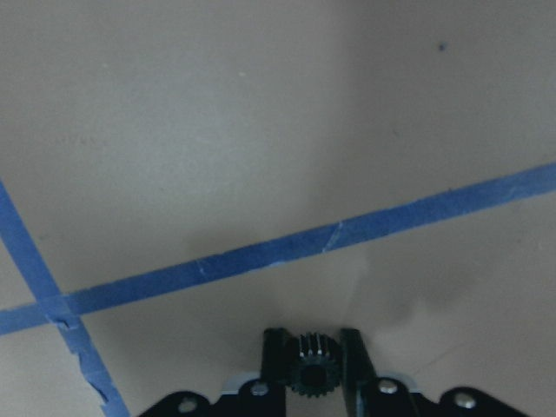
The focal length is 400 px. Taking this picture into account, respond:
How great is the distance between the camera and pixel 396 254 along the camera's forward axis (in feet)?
0.469

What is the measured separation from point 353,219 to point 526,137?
6.1 centimetres

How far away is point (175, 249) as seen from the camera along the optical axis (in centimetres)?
14.1

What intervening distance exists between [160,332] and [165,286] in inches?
0.79

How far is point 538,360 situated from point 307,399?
0.108 meters

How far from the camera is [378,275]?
146 mm

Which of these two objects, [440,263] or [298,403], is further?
[440,263]

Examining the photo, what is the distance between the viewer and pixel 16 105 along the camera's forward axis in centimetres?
12.4

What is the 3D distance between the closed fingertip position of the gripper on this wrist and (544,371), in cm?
9.4

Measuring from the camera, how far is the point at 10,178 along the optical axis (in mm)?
132

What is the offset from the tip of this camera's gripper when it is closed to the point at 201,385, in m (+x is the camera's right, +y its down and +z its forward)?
(-0.044, 0.013, 0.001)

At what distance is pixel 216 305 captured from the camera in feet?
0.488

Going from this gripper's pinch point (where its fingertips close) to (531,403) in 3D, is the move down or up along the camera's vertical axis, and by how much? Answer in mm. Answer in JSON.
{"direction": "down", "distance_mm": 23}

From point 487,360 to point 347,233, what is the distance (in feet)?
0.262

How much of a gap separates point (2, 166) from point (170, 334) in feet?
0.268

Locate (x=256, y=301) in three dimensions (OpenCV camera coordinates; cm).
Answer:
(-0.9, 3.4, 14.9)

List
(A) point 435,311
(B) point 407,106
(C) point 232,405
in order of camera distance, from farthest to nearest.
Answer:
(A) point 435,311 > (B) point 407,106 > (C) point 232,405

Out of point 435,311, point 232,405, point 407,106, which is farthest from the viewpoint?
point 435,311

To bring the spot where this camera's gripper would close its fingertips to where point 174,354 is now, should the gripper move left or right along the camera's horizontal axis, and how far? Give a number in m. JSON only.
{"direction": "left", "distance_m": 0.053}

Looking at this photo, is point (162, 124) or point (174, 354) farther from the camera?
point (174, 354)

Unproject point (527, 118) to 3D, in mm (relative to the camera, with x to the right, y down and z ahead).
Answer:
(79, -29, 128)

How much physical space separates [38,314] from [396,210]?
13.5 centimetres

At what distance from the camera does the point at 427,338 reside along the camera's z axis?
0.155 meters

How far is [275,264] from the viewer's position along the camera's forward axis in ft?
0.471

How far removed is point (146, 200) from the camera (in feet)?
0.443

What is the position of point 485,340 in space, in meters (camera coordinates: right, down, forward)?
(0.079, 0.050, 0.156)
